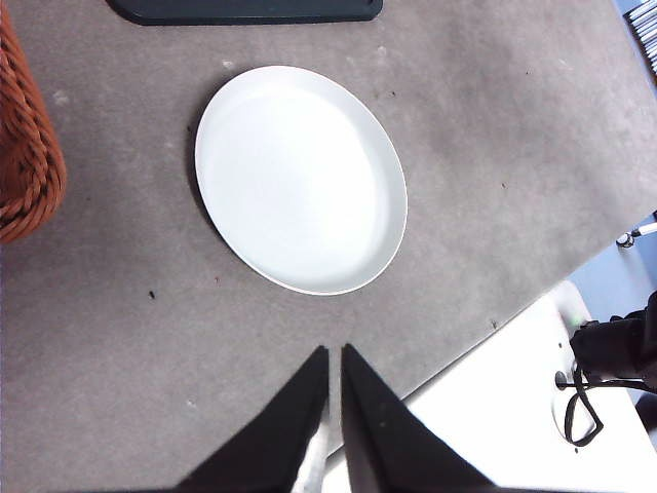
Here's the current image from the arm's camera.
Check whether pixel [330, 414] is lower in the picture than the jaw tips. Yes.
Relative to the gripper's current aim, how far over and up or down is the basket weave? Left 0.144 m / up 0.028 m.
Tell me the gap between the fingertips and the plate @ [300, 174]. Approx. 0.267 m.
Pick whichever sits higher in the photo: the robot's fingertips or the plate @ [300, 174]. The plate @ [300, 174].
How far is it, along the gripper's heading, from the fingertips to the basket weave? Approx. 0.114 m.
